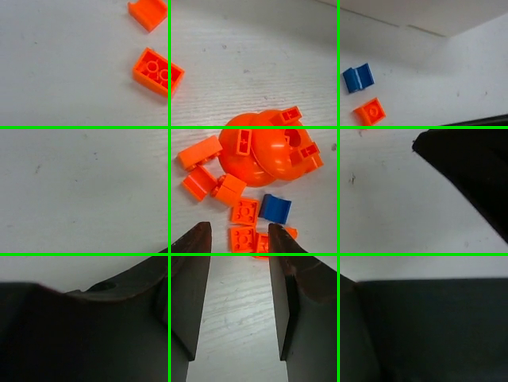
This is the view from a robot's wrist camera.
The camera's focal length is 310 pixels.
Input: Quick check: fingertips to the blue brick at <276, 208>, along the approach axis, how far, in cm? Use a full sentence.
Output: Along where the gripper points, the separation between its tips and the blue brick at <276, 208> is 3.5 centimetres.
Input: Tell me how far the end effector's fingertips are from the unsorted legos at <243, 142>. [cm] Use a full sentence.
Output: The straight-line distance between the gripper tips and the unsorted legos at <243, 142> is 5.5 centimetres.
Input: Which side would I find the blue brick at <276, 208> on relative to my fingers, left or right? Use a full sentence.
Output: To reach the blue brick at <276, 208>, the hand has to go right.
